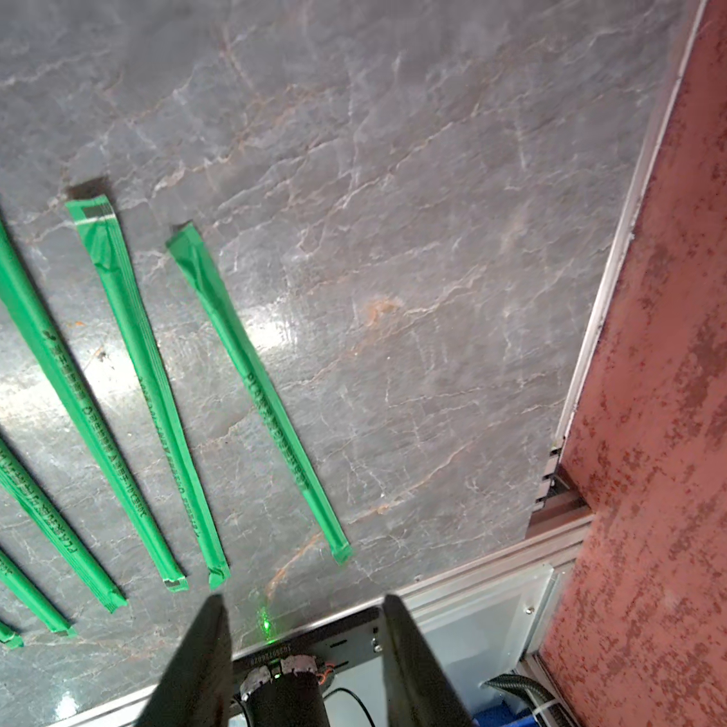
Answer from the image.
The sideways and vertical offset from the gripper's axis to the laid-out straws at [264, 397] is 2.5 cm left and 2.1 cm down.
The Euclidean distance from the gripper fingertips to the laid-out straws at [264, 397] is 13.9 cm.
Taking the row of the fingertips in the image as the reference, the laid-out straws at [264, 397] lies above it.
